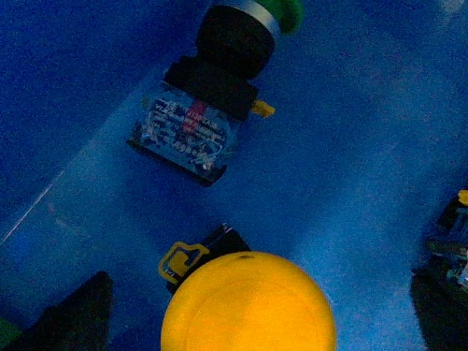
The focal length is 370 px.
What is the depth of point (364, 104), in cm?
17.1
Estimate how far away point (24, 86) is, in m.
0.102
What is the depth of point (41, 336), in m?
0.076
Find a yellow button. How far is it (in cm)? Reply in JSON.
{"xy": [248, 335], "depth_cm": 7.6}
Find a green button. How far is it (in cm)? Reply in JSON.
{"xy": [231, 35], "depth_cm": 12.8}
